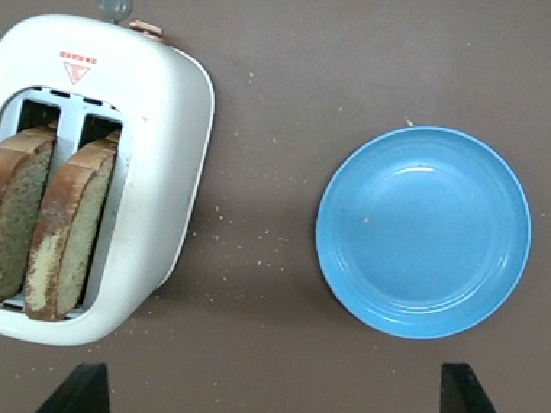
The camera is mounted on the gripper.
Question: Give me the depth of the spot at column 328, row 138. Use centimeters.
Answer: Roughly 52.6 cm.

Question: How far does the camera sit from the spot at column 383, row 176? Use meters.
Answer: It's roughly 0.521 m from the lens.

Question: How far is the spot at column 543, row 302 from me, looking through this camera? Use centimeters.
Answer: Somewhere near 54.4 cm.

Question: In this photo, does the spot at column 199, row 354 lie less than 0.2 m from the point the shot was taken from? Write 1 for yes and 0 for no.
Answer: 0

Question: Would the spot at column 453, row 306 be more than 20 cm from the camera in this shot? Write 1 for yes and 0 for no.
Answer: 1

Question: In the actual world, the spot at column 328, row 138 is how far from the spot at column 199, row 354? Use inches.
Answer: Around 9.6 in.

